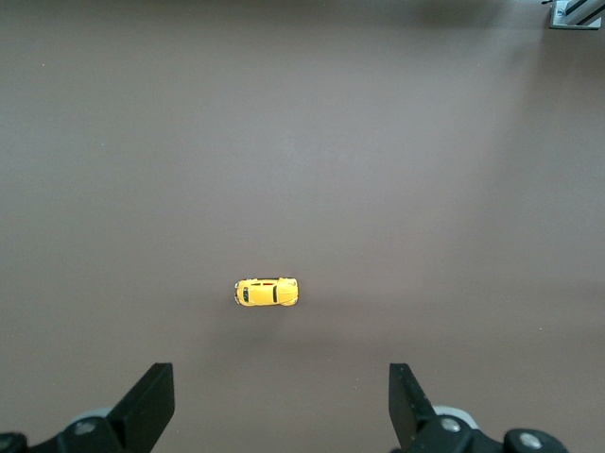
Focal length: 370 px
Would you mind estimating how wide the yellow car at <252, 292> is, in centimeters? Around 4.5 cm
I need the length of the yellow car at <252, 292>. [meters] Around 0.107 m
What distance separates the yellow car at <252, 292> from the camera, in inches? Around 24.5 in
